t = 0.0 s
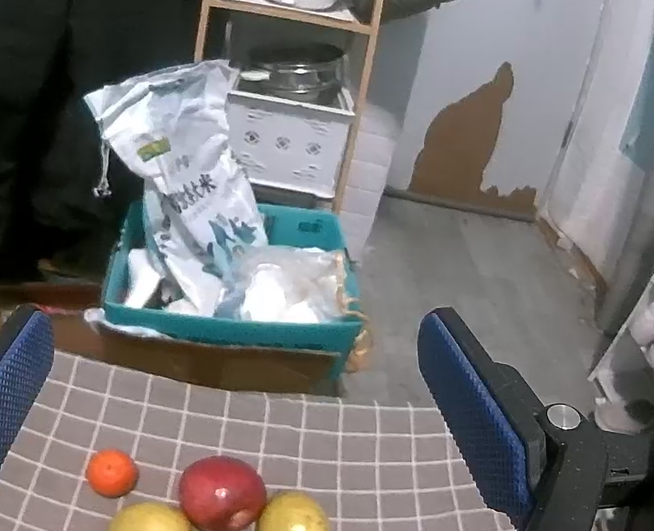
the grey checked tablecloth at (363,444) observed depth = 50.6 centimeters
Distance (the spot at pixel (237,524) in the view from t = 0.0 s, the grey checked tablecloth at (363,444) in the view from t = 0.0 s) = 16.7 centimeters
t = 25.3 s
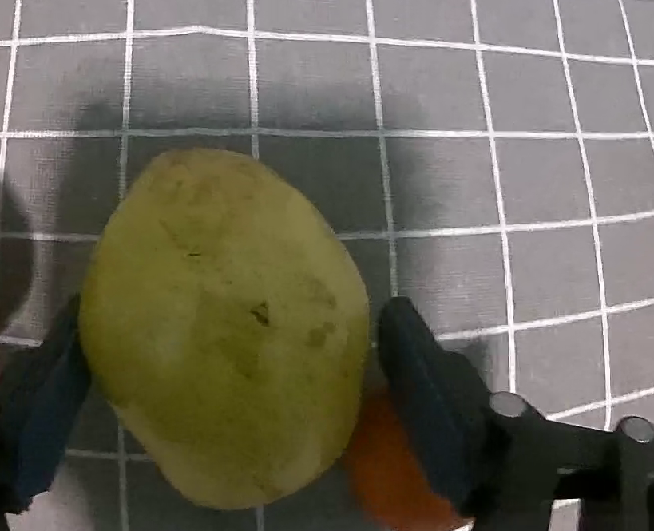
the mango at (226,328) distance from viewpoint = 8.1 centimeters
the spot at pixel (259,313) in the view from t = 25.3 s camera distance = 8.3 centimeters
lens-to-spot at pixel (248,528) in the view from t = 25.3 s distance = 13.2 centimeters
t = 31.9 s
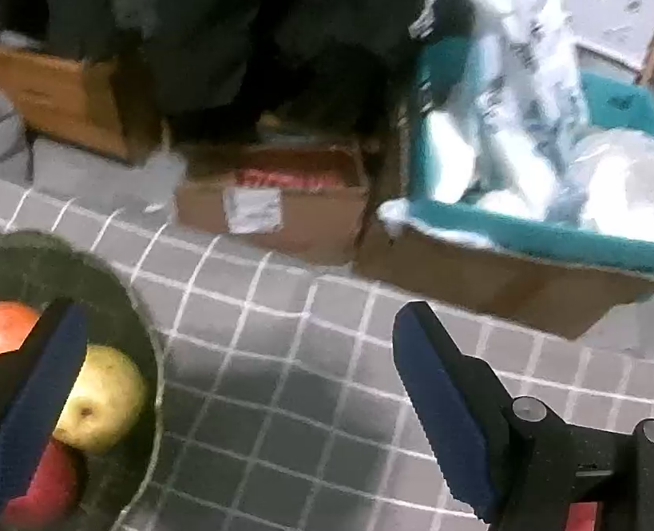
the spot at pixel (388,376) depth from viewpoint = 31.5 centimeters
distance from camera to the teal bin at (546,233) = 43.6 centimeters
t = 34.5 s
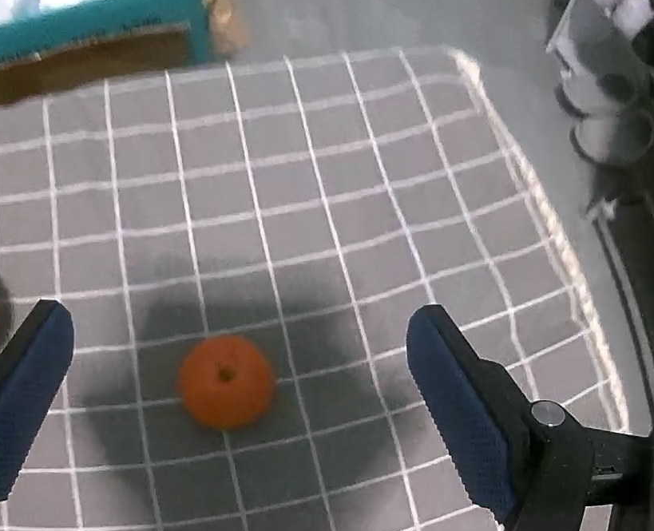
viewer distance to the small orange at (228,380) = 21.2 centimeters
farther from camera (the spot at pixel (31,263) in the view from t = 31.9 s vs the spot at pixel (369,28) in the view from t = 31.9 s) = The spot at pixel (369,28) in the view from t = 31.9 s
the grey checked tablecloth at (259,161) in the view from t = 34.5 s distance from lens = 29.5 centimeters
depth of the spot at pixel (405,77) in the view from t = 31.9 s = 54.8 centimeters
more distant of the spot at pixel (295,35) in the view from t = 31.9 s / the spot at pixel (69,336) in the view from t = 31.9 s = The spot at pixel (295,35) in the view from t = 31.9 s
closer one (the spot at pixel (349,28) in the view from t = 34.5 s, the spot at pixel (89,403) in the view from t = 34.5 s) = The spot at pixel (89,403) in the view from t = 34.5 s
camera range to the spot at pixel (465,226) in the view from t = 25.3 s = 15.6 centimeters
